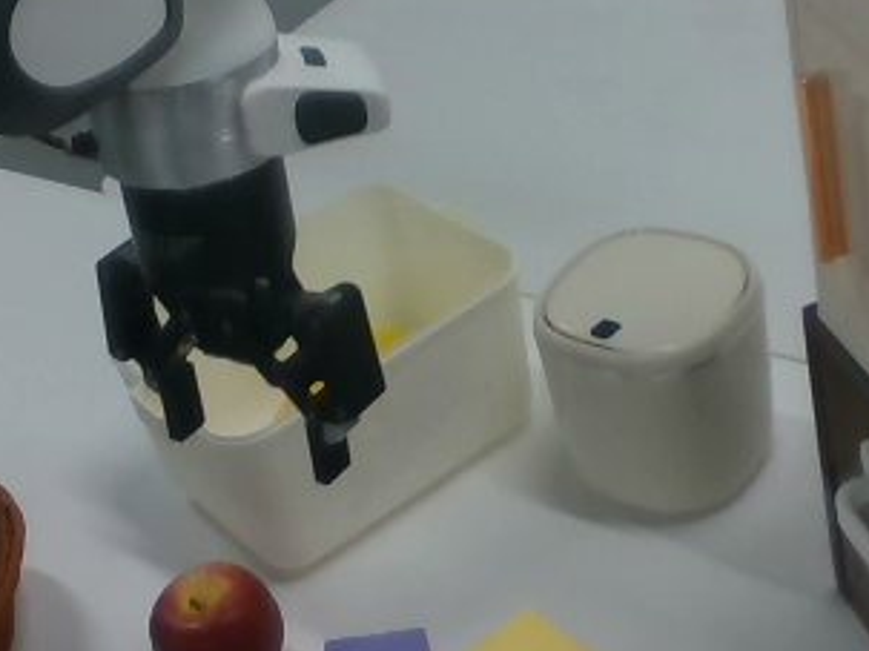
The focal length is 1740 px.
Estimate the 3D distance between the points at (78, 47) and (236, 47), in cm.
9.1
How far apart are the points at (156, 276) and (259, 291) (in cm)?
4.7
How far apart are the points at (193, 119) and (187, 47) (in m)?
0.031
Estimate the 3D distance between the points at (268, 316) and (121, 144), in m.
0.108
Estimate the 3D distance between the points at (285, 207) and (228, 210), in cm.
3.5
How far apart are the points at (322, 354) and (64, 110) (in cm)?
17.8
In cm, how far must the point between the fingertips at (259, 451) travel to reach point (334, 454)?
5.7
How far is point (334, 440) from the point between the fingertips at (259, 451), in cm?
6.2
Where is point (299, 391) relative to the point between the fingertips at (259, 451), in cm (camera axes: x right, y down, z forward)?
2.3, -3.5, -5.9
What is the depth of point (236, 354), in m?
0.817
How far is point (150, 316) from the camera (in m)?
0.871
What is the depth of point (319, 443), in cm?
81.4
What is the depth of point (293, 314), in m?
0.790
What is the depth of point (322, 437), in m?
0.816
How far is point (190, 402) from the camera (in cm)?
87.9
